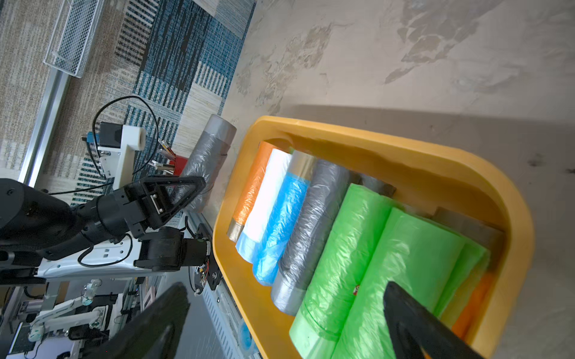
Question: the grey roll at (208, 155) less than 62 centimetres from the end effector fingertips
Reply YES or NO.
Answer: YES

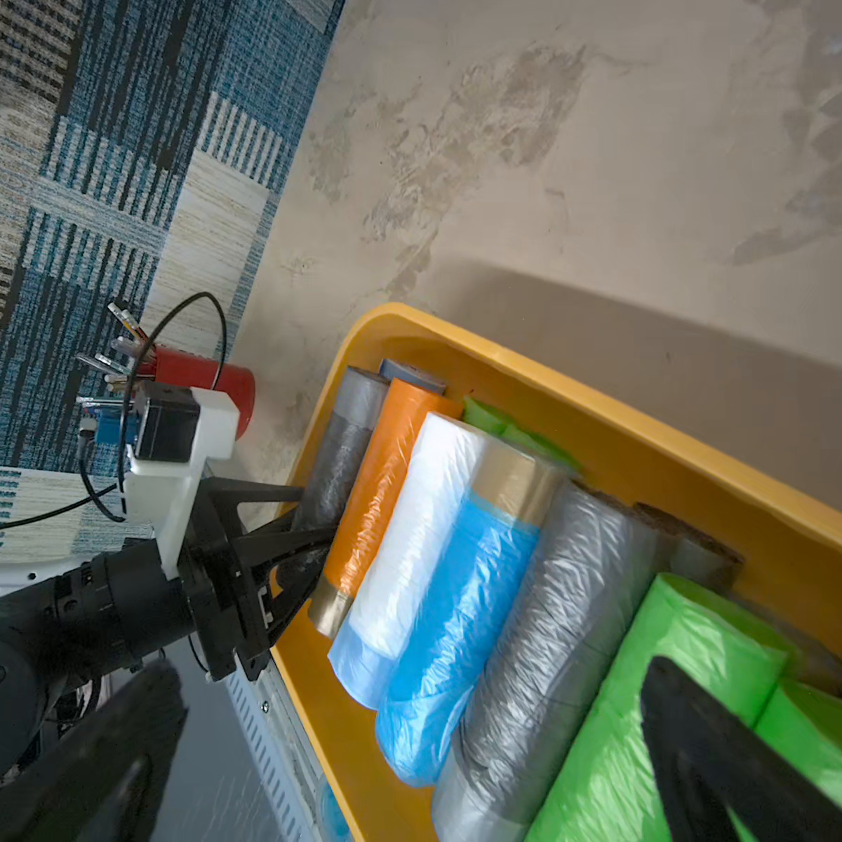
Question: the white roll at (450, 445) less than 40 centimetres from the end effector fingertips
Reply YES or NO.
Answer: YES

